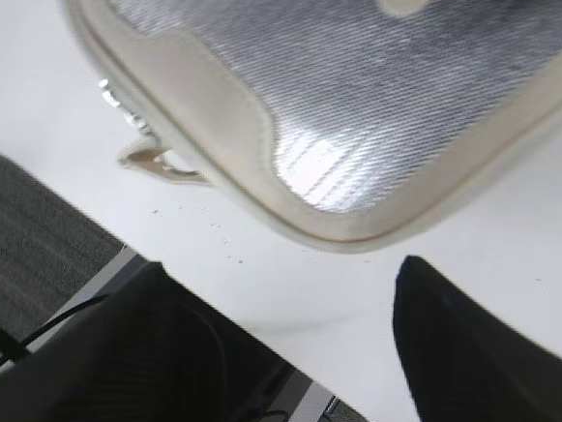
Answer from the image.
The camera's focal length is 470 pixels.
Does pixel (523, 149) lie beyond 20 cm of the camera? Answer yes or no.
No
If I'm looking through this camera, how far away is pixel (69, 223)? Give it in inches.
49.6 in
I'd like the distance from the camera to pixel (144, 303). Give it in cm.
10.0 cm
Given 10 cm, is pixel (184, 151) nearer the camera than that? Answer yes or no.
No
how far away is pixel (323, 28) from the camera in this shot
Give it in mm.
147 mm
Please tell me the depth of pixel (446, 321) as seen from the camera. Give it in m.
0.089 m
